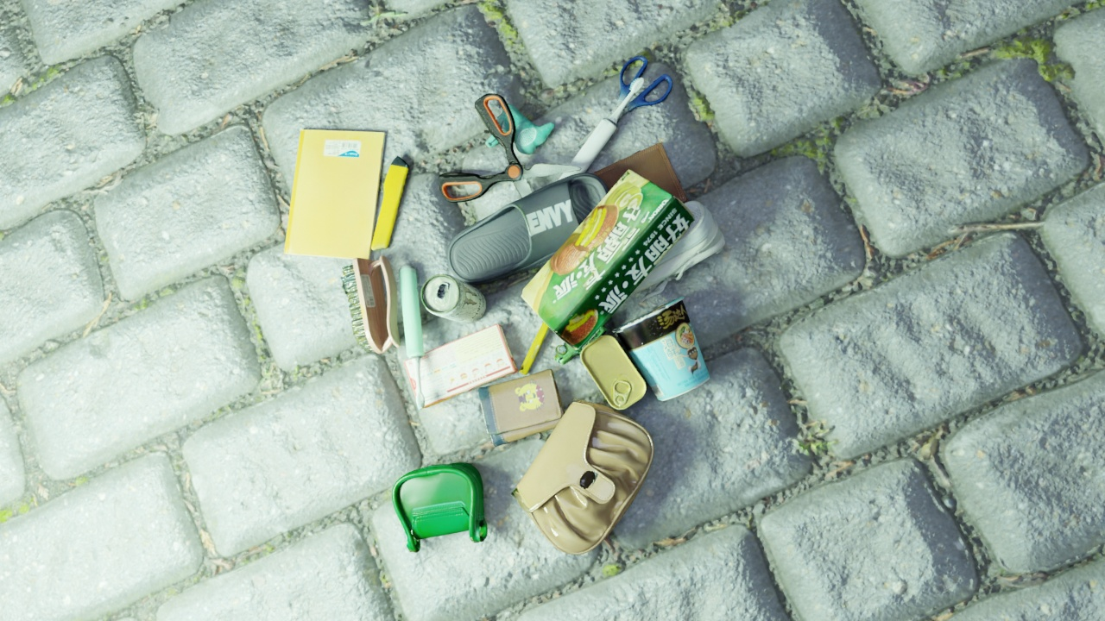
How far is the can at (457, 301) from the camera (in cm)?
113.1
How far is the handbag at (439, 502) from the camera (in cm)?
114.1
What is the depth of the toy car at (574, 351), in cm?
114.9
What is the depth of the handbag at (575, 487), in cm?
109.8
